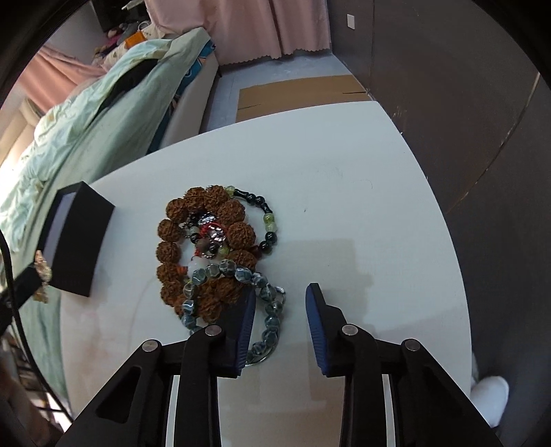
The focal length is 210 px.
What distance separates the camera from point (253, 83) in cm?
102.1

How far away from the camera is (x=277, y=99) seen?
899 millimetres

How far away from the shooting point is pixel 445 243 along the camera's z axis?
0.378ft

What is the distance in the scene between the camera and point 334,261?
0.131 metres

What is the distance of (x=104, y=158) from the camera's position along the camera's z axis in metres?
0.287

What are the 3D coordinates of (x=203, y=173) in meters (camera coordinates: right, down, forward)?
(-0.070, -0.060, 0.183)

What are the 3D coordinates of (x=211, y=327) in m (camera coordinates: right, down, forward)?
(-0.027, 0.036, 0.077)

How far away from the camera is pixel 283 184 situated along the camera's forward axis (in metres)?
0.161

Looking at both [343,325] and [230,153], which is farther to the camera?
[230,153]

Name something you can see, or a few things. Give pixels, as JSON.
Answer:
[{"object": "brown seed-bead bracelet", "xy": [206, 248]}, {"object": "blue-grey bead bracelet", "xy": [243, 275]}]

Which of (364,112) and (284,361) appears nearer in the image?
(284,361)

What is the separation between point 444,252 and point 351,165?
0.316 ft

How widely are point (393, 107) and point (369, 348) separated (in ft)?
3.013

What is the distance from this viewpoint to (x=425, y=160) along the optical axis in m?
0.549

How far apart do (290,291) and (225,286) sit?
40 millimetres

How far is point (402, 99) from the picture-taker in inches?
22.16

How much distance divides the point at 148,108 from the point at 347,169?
0.561 metres
